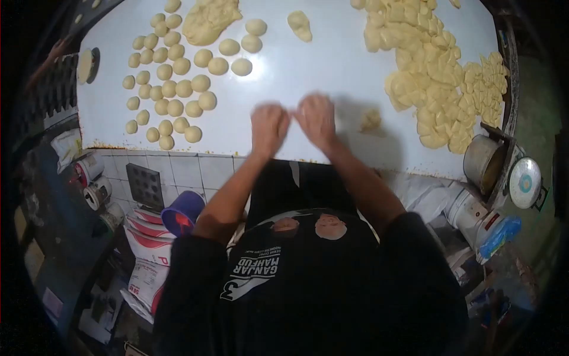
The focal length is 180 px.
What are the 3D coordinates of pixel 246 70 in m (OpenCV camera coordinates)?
(-0.105, -0.252, 0.379)

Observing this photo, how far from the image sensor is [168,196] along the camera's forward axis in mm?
1524

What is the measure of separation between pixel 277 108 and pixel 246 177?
0.176 meters

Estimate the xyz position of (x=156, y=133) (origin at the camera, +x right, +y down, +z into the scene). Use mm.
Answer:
(-418, -132, 447)

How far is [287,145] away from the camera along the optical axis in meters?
0.494

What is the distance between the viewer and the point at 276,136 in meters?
0.431

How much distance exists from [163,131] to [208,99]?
18.2 cm

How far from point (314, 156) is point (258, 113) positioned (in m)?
0.197

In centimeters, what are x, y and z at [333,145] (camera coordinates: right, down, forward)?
(10.2, -7.1, 42.0)

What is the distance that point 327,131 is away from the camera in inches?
16.45

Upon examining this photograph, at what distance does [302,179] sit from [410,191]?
633 mm

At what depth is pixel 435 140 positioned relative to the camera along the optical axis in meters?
0.442

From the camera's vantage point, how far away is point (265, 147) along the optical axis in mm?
428

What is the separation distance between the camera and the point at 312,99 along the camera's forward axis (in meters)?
0.400

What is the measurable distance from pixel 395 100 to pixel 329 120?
20.7cm

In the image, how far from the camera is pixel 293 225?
0.333m

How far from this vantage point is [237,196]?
386 millimetres

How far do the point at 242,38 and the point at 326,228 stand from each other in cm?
46.7
